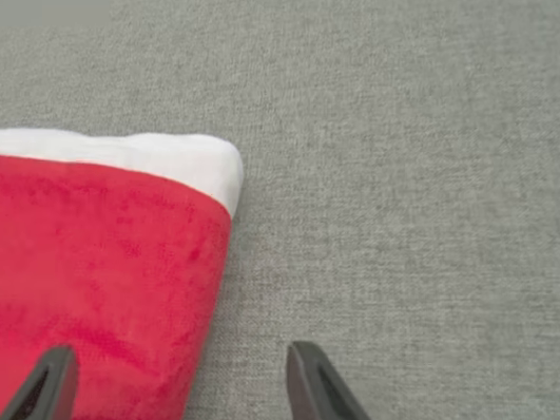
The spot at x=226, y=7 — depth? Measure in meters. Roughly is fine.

0.26

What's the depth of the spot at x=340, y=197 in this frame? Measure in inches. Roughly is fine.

7

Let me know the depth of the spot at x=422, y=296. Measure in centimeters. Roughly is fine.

14

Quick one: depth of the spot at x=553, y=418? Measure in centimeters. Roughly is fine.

12

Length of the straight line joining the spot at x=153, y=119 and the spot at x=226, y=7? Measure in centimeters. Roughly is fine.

8

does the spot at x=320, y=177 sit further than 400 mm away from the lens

no

